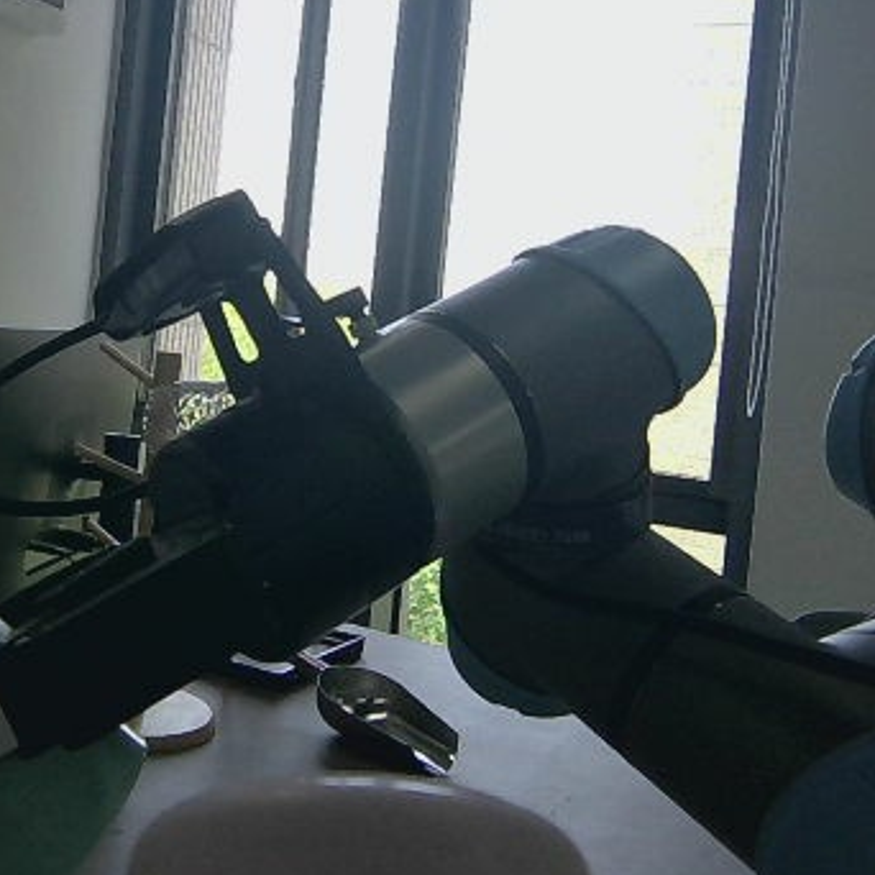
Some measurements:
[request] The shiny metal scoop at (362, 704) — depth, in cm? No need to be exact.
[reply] 109 cm
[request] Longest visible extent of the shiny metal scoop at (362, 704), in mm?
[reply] 148 mm
